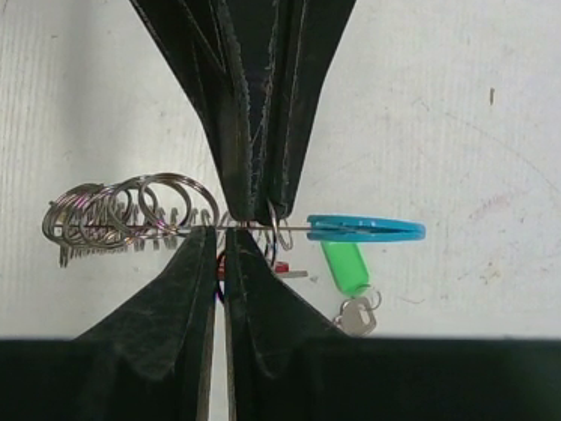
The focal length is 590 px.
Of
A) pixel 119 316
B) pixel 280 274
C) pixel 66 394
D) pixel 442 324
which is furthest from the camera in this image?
pixel 442 324

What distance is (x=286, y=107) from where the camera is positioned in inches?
5.11

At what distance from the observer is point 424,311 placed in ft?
1.35

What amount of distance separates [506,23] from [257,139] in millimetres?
371

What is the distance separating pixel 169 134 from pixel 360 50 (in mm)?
144

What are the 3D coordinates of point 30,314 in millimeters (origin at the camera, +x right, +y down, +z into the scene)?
(-148, 62, 344)

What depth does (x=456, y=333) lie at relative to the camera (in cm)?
41.8

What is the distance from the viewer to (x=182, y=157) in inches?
14.61

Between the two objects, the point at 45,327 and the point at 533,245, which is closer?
the point at 45,327

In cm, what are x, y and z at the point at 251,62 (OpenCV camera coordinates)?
(-0.6, -3.0, 11.9)

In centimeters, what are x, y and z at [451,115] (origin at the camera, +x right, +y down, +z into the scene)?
(12.0, -6.8, 42.3)

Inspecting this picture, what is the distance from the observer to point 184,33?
0.15 metres

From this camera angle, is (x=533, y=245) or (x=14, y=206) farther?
(x=533, y=245)

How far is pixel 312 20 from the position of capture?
0.390 ft

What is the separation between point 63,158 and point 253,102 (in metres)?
0.26

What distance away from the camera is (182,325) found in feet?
0.28

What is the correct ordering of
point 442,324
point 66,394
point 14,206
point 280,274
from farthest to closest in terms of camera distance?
1. point 442,324
2. point 280,274
3. point 14,206
4. point 66,394

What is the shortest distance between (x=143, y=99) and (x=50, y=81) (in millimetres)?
58

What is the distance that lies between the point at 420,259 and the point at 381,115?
101 millimetres

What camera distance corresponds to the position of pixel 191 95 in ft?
0.50

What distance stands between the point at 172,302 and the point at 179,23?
8.2 centimetres

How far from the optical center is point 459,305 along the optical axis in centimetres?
41.9

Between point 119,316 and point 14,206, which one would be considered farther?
point 14,206
